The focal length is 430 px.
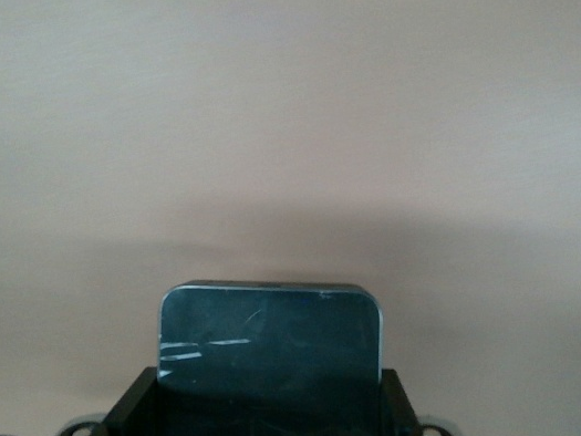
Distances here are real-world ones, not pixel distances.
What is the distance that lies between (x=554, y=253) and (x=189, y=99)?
21.0cm

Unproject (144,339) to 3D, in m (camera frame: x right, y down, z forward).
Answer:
(-0.077, 0.064, 0.226)

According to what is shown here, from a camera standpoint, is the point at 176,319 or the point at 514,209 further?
the point at 514,209

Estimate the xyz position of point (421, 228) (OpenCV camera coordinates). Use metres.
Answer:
(0.069, 0.006, 0.225)

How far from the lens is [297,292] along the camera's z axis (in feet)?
0.444

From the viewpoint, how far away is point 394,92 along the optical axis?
0.214m

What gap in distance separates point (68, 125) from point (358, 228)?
152mm

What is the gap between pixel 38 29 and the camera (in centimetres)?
20.3

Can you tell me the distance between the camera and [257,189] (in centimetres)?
21.8

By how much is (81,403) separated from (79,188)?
0.379 ft

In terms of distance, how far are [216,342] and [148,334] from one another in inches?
4.22

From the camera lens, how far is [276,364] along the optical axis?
134 mm

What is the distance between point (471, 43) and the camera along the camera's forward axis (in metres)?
0.212

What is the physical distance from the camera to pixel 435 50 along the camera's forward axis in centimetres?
21.2

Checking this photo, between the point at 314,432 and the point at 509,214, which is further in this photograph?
the point at 509,214

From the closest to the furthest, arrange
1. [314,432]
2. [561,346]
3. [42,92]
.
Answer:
[314,432] < [42,92] < [561,346]

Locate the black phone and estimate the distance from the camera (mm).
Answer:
(270, 333), 135 mm

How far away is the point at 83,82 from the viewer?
20.7 centimetres
